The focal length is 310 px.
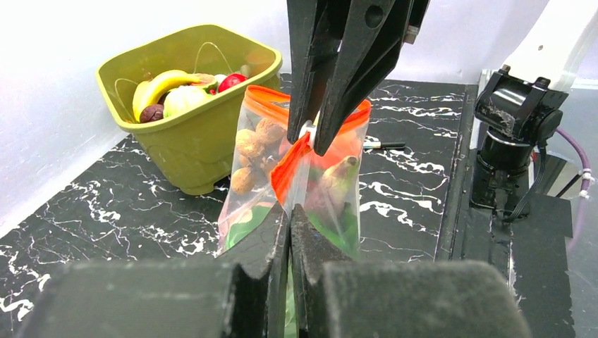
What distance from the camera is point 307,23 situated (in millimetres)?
147

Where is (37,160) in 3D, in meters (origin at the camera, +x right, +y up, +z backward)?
(-0.514, 0.022, -0.602)

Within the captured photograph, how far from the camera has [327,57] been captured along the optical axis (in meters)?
0.167

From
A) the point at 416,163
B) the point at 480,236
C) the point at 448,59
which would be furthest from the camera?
the point at 448,59

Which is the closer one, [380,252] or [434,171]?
[380,252]

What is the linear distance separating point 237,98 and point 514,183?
419 millimetres

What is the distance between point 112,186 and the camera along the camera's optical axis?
1.969 feet

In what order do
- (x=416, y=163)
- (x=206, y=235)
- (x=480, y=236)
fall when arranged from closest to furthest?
(x=480, y=236)
(x=206, y=235)
(x=416, y=163)

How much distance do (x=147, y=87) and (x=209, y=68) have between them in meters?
0.163

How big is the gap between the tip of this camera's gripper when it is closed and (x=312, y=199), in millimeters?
33

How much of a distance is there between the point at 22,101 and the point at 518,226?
84.4cm

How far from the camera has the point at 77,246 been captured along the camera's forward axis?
1.639 feet

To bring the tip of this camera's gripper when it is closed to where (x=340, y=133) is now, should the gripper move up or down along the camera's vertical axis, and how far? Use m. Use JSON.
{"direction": "up", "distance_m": 0.044}

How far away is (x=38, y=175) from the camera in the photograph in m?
0.608

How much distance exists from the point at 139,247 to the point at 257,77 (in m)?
0.320

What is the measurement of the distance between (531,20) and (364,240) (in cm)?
52.6

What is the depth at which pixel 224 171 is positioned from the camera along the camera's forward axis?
0.522 metres

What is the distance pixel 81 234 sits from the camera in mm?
520

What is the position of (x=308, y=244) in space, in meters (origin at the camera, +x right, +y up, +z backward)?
(0.004, -0.022, -0.091)

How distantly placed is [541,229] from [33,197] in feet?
2.835

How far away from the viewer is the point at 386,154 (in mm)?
528

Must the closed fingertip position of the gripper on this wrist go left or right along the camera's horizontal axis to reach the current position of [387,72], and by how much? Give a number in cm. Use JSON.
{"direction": "right", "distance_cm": 6.0}

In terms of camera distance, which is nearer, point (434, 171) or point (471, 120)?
point (434, 171)

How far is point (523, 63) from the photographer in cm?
35.7

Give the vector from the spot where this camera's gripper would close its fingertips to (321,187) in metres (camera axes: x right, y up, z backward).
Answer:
(0.019, 0.009, -0.034)

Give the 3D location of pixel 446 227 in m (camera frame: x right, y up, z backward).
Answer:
(0.207, -0.076, -0.410)

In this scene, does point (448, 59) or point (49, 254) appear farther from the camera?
point (448, 59)
